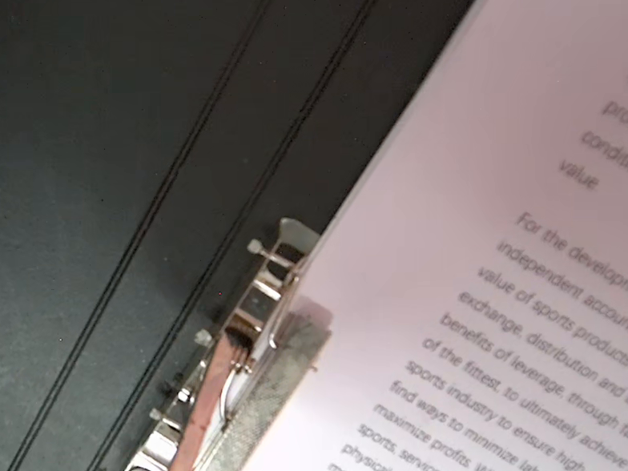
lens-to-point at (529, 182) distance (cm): 14.6
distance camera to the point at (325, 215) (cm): 14.0
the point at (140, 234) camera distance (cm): 13.1
